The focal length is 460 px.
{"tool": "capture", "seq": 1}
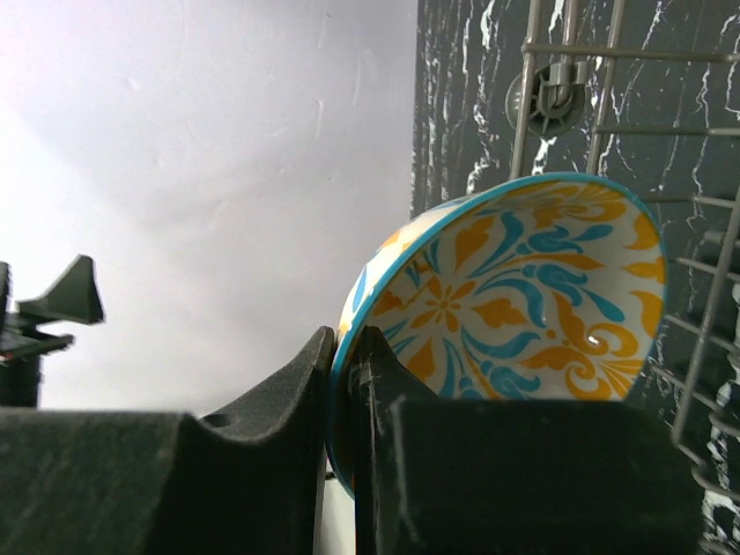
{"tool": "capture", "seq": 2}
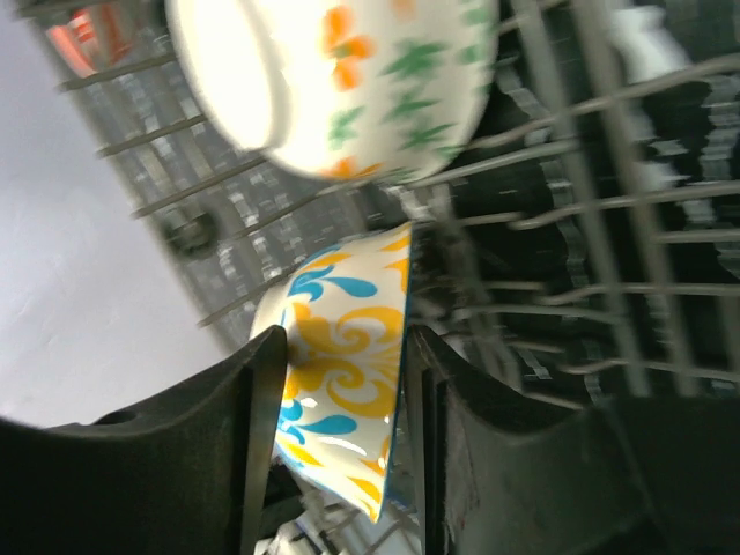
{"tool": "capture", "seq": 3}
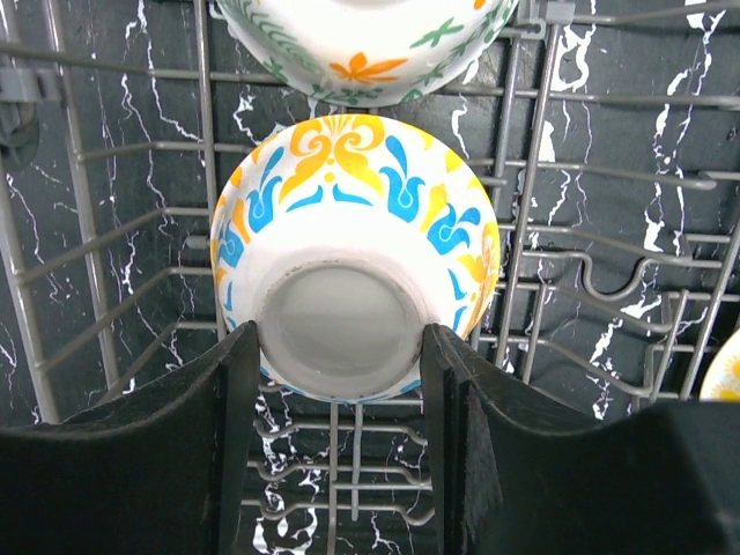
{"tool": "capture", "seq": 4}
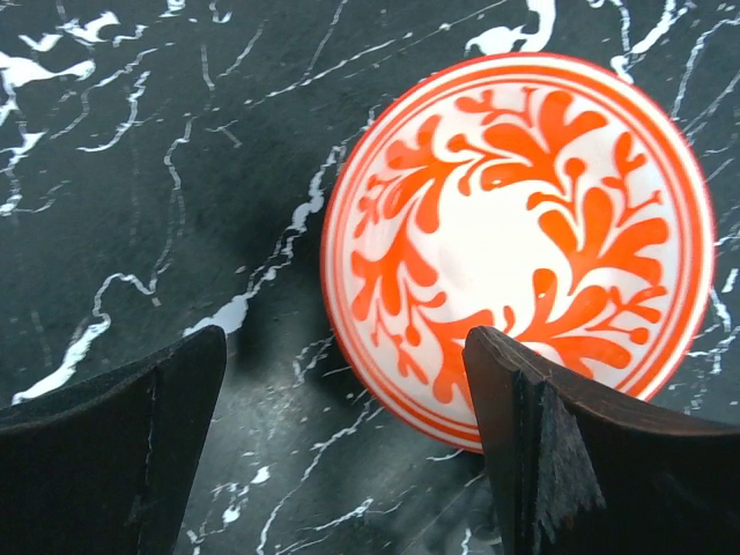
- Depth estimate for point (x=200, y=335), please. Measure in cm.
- 12.9 centimeters
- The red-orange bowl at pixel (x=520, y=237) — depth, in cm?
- 16.9 centimeters
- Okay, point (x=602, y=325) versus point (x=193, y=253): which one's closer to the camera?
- point (x=602, y=325)
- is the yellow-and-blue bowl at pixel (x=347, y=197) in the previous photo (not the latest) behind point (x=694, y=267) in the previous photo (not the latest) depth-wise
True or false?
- false
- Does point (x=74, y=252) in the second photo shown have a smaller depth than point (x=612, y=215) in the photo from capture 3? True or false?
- false
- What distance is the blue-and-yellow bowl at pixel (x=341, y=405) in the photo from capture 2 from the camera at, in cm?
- 13.3 centimeters
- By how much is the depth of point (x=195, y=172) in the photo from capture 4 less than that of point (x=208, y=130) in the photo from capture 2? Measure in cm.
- 14.5 centimeters
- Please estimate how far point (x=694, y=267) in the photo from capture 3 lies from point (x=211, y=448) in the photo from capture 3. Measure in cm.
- 23.5 centimeters
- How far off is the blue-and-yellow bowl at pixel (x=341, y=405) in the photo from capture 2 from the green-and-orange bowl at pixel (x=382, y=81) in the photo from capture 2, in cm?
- 9.3 centimeters
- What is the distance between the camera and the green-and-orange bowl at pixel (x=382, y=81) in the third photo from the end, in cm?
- 12.6 centimeters
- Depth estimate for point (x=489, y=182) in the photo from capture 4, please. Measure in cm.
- 16.3 centimeters
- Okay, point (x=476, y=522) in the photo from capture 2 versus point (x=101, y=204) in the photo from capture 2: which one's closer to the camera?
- point (x=476, y=522) in the photo from capture 2
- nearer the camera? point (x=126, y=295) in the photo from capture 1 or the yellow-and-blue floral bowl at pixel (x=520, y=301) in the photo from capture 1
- the yellow-and-blue floral bowl at pixel (x=520, y=301) in the photo from capture 1
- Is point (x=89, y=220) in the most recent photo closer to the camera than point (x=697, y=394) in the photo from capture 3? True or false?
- true
